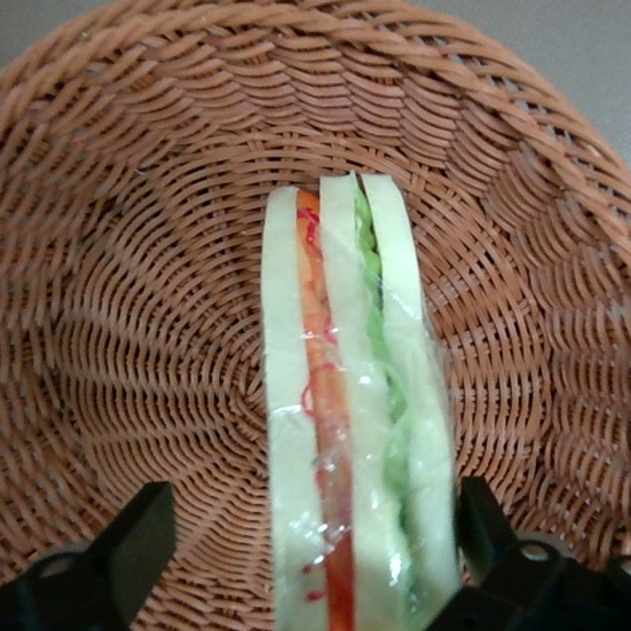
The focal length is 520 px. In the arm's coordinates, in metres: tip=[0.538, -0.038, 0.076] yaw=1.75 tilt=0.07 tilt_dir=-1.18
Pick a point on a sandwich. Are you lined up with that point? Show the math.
Sandwich: at (352, 432)
Going straight down, the gripper lands at: (348, 484)
Error right in the image: about 0.005 m
Error up in the image: about 0.028 m
Image right, in the arm's axes = (cos(yaw), sin(yaw)) = (cos(1.75), sin(1.75)) = (-0.178, 0.984)
Image up, in the arm's axes = (-sin(yaw), cos(yaw)) = (-0.984, -0.178)
Move = error right * image right + error up * image up = 0.005 * (-0.178, 0.984) + 0.028 * (-0.984, -0.178) = (-0.028, 0.000) m
Goal = tip + move = (0.538, -0.038) + (-0.028, 0.000) = (0.510, -0.038) m
Length of the move = sqrt((-0.028)^2 + 0.000^2) = 0.028 m
Lined up (within 0.02 m)? 0.028 >= 0.02, so no
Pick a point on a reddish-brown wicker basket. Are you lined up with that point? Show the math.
Reddish-brown wicker basket: at (103, 298)
Going straight down, the gripper lands at: (348, 484)
Error right in the image: about -0.113 m
Error up in the image: about 0.051 m
Image right, in the arm's axes = (cos(yaw), sin(yaw)) = (cos(1.75), sin(1.75)) = (-0.178, 0.984)
Image up, in the arm's axes = (-sin(yaw), cos(yaw)) = (-0.984, -0.178)
Move = error right * image right + error up * image up = -0.113 * (-0.178, 0.984) + 0.051 * (-0.984, -0.178) = (-0.030, -0.120) m
Goal = tip + move = (0.538, -0.038) + (-0.030, -0.120) = (0.508, -0.158) m
Length of the move = sqrt((-0.030)^2 + (-0.120)^2) = 0.124 m
Lined up (within 0.02 m)? 0.124 >= 0.02, so no
